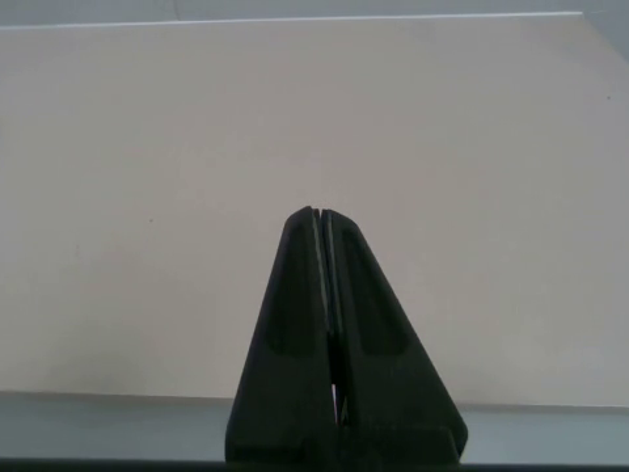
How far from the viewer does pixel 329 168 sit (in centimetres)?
45.7

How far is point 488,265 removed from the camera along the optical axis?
0.377 meters

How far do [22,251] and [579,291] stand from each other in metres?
0.492

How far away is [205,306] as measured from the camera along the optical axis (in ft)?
1.157

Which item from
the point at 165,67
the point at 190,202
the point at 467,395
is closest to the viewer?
the point at 467,395

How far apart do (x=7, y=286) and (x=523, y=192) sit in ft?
1.608

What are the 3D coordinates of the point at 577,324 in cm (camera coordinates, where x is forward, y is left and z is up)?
(34.3, -20.2, -6.8)

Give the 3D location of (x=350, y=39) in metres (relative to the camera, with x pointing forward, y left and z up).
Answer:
(0.631, -0.052, 0.288)

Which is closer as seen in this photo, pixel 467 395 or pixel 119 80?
pixel 467 395

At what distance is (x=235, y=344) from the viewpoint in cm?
33.1

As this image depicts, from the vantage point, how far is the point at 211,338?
0.336 m

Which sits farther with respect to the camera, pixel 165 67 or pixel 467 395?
pixel 165 67

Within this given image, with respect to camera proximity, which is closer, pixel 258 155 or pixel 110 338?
pixel 110 338

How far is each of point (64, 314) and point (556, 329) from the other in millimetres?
395

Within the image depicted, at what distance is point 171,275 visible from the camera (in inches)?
14.55

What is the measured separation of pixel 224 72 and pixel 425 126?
280 millimetres

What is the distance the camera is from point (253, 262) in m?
0.380

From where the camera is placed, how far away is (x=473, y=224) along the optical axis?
40.6 cm

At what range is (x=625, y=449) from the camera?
332 mm

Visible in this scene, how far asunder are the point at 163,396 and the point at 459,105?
1.485 ft

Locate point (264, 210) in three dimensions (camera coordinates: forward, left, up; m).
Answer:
(0.419, 0.050, 0.025)

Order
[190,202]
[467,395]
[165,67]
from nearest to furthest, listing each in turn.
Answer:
1. [467,395]
2. [190,202]
3. [165,67]

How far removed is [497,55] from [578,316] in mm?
402
